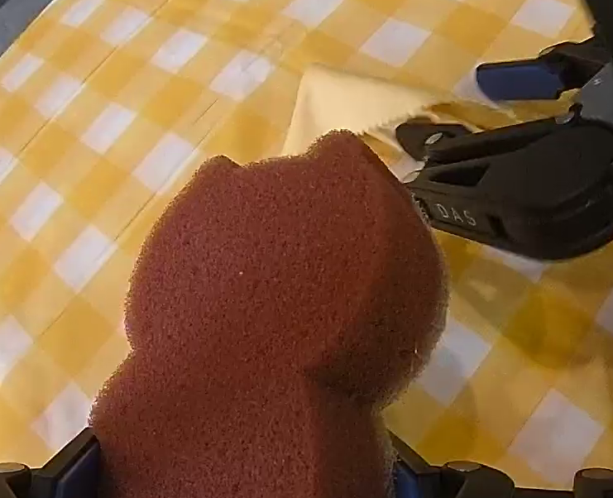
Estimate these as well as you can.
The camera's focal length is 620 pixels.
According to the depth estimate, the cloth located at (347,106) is 26.4 centimetres from the camera.
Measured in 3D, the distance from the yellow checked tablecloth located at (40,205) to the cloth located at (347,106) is 17.5 centimetres.
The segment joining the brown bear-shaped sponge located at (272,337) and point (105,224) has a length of 21.3 centimetres.
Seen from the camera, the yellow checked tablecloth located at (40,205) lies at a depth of 31.7 centimetres.
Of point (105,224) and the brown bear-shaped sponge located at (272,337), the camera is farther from point (105,224).
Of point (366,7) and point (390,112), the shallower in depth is point (390,112).
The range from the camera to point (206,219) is 12.3 centimetres.
